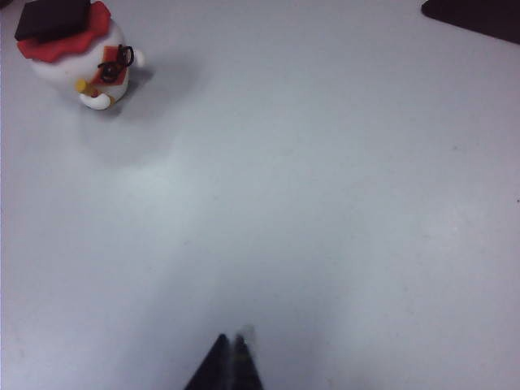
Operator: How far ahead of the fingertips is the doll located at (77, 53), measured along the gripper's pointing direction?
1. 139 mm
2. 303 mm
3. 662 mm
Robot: 1
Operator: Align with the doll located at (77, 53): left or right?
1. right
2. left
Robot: 2
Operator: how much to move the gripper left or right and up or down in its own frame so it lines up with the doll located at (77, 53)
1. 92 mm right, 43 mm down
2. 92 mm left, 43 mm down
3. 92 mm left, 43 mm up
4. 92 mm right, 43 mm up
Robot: 3
